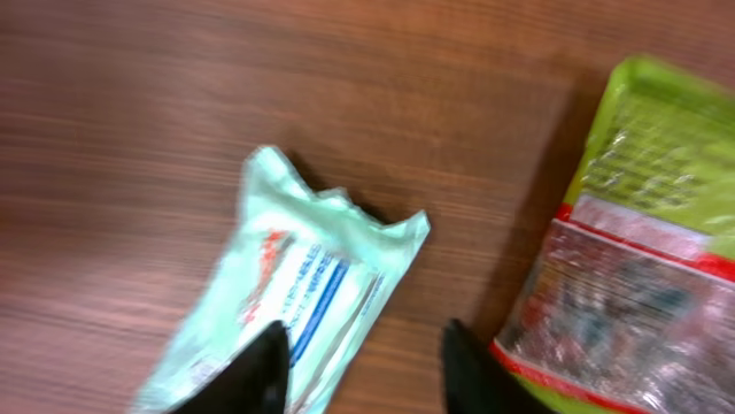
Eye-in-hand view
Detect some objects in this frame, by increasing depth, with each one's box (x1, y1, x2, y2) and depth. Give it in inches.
- green and red bag: [490, 57, 735, 413]; 6.4 in
- light green snack packet: [131, 147, 430, 414]; 6.4 in

